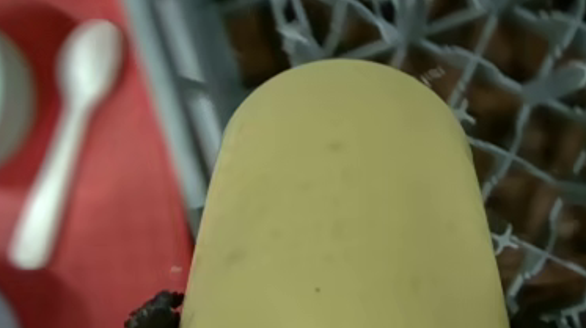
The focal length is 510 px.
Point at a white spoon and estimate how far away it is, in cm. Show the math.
Location: (90, 57)
Edge pixels: (20, 267), (103, 20)
Span in the image = sqrt((103 - 20)^2 + (267 - 20)^2) = 261 px
Real span ≈ 15.7 cm
Depth = focal length * real span / span in the image = 510 * 15.7 / 261 = 30.7 cm
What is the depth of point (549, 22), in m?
0.27
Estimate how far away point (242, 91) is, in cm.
28.6
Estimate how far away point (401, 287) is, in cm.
8.0
